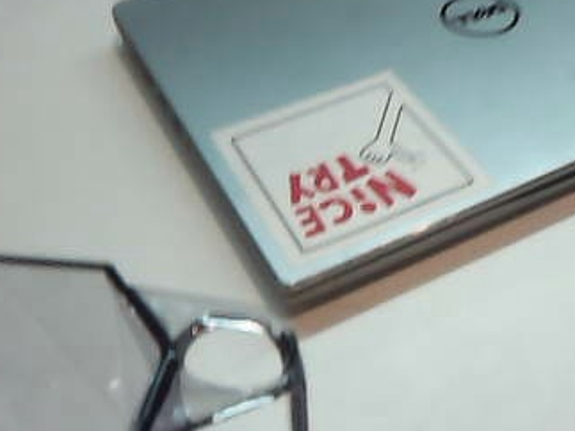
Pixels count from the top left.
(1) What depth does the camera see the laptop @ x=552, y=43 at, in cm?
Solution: 37.6
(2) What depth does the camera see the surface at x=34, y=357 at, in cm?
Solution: 22.1
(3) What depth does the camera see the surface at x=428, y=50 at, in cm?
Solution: 38.3
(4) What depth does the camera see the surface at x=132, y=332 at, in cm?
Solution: 20.2
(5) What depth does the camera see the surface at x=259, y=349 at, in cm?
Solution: 29.9
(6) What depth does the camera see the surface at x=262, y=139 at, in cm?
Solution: 35.0
